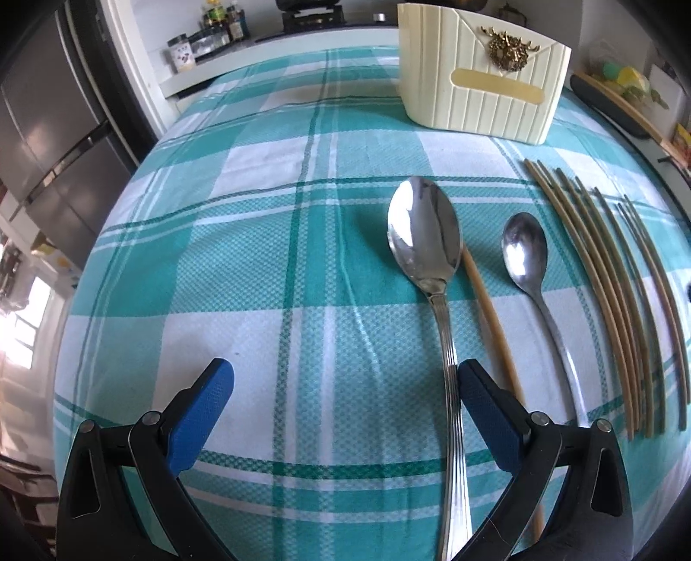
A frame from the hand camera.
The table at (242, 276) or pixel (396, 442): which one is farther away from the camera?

table at (242, 276)

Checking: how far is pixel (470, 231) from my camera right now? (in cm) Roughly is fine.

15

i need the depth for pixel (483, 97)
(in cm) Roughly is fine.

17

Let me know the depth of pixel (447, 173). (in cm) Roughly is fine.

18

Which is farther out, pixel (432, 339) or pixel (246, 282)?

pixel (246, 282)

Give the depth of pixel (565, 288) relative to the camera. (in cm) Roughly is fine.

12

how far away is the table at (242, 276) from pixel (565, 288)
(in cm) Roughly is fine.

20

